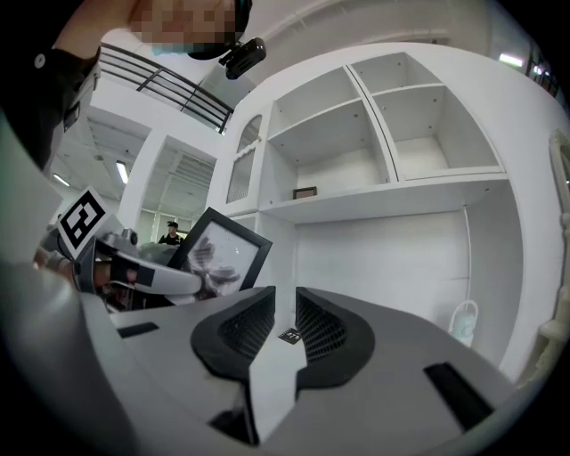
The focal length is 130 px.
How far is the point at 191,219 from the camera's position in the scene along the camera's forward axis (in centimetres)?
498.2

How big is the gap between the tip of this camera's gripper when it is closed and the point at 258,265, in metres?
0.084

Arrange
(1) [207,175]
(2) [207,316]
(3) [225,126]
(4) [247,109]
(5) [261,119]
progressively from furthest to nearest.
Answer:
1. (1) [207,175]
2. (3) [225,126]
3. (4) [247,109]
4. (5) [261,119]
5. (2) [207,316]

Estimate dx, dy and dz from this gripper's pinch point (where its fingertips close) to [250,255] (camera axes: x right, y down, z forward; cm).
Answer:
(-4.2, -0.7, 7.9)

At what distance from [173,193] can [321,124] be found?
4.348 m

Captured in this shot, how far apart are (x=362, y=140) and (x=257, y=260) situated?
0.592 metres

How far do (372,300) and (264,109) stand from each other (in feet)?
3.348

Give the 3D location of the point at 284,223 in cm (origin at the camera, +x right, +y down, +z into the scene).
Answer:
(-0.2, 0.3, 57.0)

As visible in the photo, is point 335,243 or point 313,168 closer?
point 335,243

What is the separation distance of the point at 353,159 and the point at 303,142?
23.2 cm

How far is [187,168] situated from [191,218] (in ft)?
11.452

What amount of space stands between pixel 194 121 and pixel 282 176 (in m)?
1.956

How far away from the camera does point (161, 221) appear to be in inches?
159.56

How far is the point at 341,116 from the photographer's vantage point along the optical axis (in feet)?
1.204

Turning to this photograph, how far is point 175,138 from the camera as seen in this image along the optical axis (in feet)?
4.107

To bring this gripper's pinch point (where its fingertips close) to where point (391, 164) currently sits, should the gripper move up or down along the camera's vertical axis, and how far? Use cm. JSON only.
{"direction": "up", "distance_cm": 18.1}

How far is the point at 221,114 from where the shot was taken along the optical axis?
196.6cm

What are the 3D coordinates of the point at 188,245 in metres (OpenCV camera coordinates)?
(-0.129, 0.030, 0.156)

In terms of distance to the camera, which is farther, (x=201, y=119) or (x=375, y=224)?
(x=201, y=119)

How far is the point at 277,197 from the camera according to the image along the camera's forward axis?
1.785 ft

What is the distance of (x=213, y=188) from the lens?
60.10 inches

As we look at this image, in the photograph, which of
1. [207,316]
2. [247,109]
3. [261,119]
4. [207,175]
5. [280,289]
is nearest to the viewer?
[207,316]

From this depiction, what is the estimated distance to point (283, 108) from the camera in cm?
61.5

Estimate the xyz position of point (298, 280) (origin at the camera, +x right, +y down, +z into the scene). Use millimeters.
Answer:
(65, 268, 603)

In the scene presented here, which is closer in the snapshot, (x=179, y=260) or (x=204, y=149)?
(x=179, y=260)

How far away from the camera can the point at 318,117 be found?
38.6 cm

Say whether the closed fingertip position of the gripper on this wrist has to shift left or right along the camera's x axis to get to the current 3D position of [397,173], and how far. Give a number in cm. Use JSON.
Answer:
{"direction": "right", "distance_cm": 24.1}
